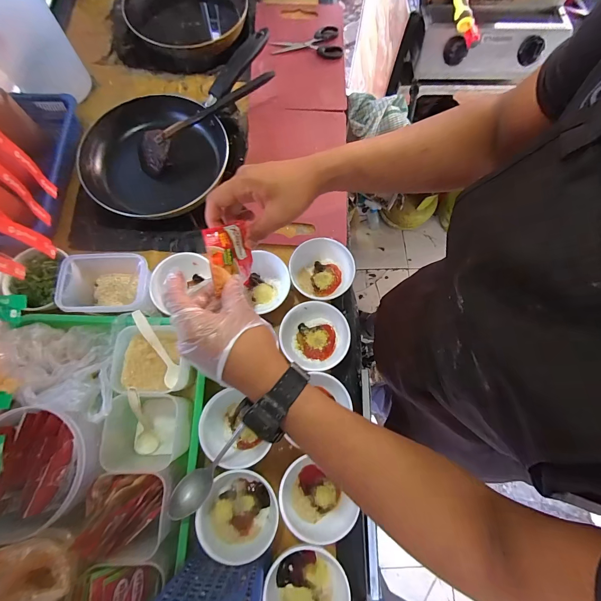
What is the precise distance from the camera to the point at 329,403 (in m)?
0.300

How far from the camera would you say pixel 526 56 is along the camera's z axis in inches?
30.22

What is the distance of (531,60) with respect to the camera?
2.524 feet

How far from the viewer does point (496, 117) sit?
1.186ft

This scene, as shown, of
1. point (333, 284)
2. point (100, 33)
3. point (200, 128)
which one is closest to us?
point (333, 284)

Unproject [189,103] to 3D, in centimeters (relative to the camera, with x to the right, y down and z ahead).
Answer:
(-19.0, -33.7, 53.6)

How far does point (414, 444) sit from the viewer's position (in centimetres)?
29.6

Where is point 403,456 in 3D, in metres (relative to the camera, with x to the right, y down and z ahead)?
(0.091, 0.138, 0.276)

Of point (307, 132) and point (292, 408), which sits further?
point (307, 132)

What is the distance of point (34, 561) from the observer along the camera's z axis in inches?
11.63

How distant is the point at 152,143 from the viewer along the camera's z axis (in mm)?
507

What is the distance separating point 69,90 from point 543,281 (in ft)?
2.671

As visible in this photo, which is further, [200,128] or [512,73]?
[512,73]

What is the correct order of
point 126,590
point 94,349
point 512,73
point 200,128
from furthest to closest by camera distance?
point 512,73, point 200,128, point 94,349, point 126,590

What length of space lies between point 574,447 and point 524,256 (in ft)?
0.417

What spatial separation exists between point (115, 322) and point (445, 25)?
3.124 ft

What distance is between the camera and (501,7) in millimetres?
748

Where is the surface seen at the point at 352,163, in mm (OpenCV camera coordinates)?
(61, -161, 367)

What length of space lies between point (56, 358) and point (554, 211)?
537 millimetres

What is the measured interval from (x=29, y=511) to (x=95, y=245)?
0.359 m

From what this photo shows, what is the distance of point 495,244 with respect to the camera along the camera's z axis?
0.253 meters

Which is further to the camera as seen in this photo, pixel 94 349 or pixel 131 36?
pixel 131 36

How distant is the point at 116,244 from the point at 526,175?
539 millimetres
